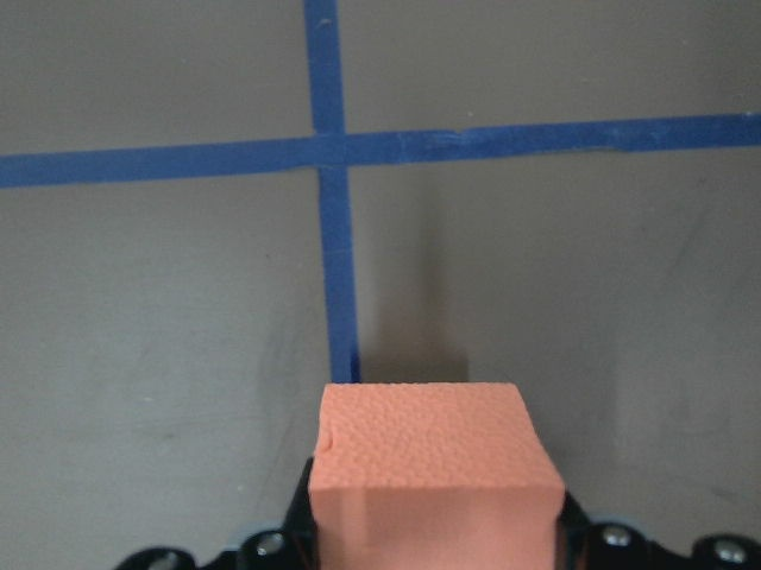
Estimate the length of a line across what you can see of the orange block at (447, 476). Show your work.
Real size: about 5.8 cm
Endpoints: (310, 476), (559, 476)
Size in the image = 559 - 310 = 249 px
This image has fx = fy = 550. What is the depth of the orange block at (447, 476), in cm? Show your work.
Distance from the camera = focal length * real size / size in the image = 550 * 5.8 / 249 = 12.8 cm
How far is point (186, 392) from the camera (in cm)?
18.8
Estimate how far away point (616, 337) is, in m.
0.184
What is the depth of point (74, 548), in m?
0.199
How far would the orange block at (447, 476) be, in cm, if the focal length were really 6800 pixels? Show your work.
Distance from the camera = focal length * real size / size in the image = 6800 * 5.8 / 249 = 158.4 cm
